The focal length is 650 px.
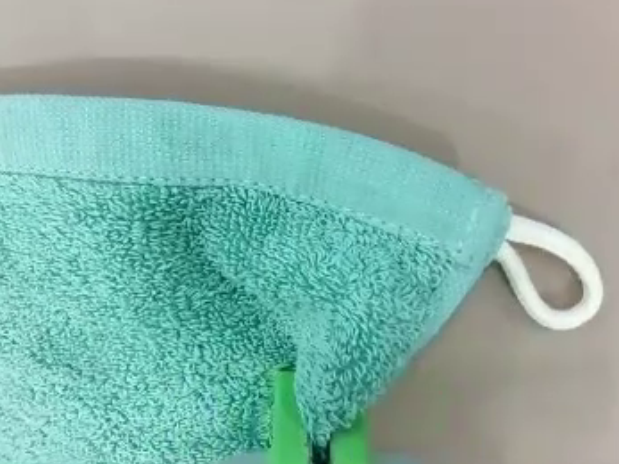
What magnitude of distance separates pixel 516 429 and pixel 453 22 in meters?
0.103

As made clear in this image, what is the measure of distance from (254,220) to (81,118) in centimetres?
4.3

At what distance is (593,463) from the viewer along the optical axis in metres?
0.161

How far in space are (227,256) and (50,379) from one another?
0.058 meters

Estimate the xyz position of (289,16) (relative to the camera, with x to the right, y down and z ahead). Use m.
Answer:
(-0.004, -0.044, 0.127)

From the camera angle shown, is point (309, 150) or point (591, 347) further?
point (591, 347)

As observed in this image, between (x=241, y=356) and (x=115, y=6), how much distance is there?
81 millimetres

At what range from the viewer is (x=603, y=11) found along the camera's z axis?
0.121 meters

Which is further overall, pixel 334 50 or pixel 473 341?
pixel 473 341

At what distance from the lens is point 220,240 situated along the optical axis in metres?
0.131

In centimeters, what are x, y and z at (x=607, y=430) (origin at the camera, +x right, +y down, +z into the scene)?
(8.1, 5.3, 15.6)

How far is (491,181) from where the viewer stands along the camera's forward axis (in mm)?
136

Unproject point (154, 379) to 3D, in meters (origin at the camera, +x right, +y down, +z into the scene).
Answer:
(-0.036, 0.034, 0.145)

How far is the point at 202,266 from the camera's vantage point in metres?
0.134

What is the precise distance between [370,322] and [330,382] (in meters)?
0.015

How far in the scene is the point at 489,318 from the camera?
0.147 meters

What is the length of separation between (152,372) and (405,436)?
67 mm

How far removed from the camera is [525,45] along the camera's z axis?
125mm

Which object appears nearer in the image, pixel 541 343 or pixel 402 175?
pixel 402 175

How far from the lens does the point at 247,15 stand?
0.128m

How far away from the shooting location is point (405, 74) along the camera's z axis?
5.10 inches
